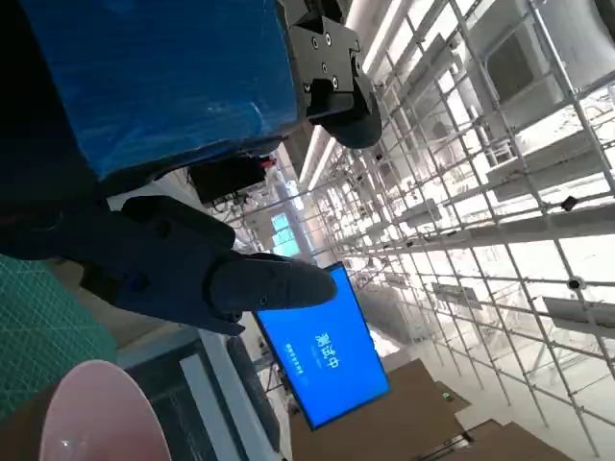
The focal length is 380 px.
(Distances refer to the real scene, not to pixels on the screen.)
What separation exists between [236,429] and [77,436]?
814mm

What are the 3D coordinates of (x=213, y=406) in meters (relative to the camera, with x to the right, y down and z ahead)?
(-0.254, 0.479, 1.032)

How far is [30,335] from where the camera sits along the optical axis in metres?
0.40

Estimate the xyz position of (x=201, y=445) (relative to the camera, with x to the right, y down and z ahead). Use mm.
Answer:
(-326, 659, 1160)

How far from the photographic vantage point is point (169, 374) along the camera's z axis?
114.2cm

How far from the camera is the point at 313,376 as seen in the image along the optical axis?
1.25 metres

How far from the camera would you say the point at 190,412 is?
3.795 feet

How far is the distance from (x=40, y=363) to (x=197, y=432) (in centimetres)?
90.5

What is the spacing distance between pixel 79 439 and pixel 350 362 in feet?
3.44

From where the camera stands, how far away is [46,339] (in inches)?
16.58

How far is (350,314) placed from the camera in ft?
4.17

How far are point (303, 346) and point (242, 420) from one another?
0.979 feet

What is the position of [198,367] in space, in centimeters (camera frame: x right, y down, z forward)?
(-29.8, 37.1, 103.7)

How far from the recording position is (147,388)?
1146 millimetres

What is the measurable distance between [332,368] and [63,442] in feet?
3.40

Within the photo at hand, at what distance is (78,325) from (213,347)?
58.5 centimetres

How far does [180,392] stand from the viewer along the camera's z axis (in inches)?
45.31

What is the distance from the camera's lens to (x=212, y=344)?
104.5 centimetres
